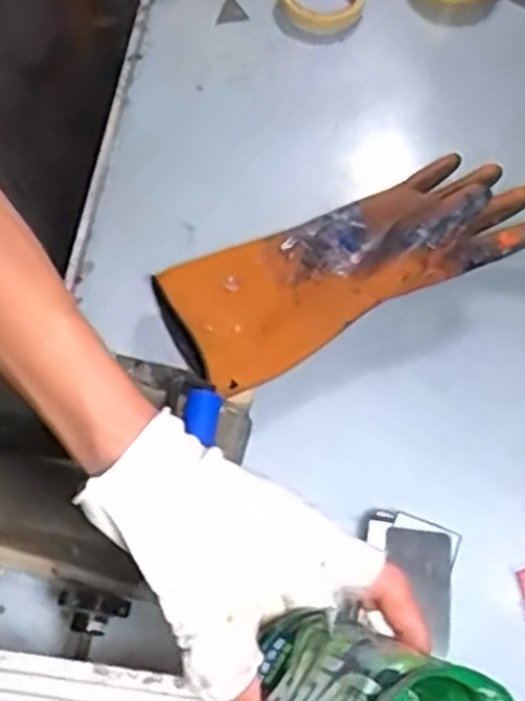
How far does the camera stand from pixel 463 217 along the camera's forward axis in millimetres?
669

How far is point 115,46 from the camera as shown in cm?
167.7

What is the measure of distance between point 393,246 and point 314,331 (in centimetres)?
9.9

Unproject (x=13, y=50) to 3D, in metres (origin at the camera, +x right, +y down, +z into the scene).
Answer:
(-0.606, -0.733, 1.981)

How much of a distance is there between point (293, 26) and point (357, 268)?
35.5 centimetres

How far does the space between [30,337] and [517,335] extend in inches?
19.20

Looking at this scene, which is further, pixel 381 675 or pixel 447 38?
pixel 447 38

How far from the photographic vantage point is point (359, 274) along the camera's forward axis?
0.683m

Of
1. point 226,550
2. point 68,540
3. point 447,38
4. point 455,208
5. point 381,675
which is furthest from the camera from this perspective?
point 447,38

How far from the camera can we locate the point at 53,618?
0.626 meters

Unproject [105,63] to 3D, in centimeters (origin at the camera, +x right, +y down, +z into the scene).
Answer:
(-34.4, -63.3, 177.6)

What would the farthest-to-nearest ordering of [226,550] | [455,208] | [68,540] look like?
[455,208]
[68,540]
[226,550]

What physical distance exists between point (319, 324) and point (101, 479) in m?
0.360

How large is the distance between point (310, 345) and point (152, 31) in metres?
0.438

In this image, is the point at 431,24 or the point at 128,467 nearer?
the point at 128,467

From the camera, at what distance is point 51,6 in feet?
5.767

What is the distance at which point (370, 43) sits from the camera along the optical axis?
0.946 m

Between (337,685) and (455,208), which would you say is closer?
(337,685)

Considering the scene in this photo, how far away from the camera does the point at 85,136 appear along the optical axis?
1.973 m

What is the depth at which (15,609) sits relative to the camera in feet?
2.051

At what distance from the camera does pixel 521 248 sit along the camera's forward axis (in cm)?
74.4

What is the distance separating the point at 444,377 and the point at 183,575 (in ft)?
1.361

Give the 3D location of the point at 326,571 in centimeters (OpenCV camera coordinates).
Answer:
(2.9, 9.8, 36.4)
